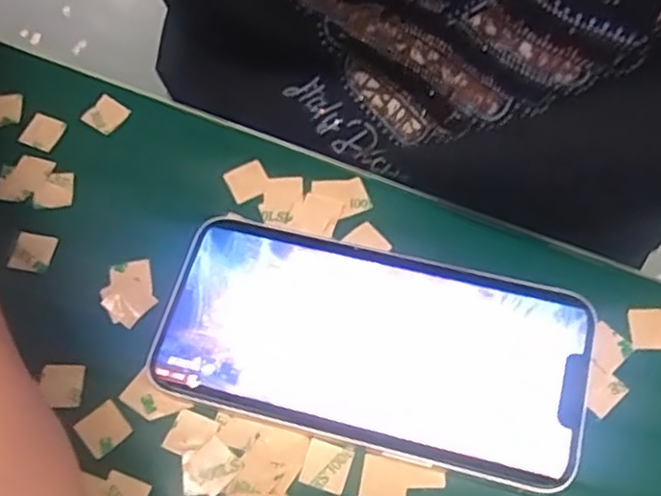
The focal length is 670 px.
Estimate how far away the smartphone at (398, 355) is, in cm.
23.4
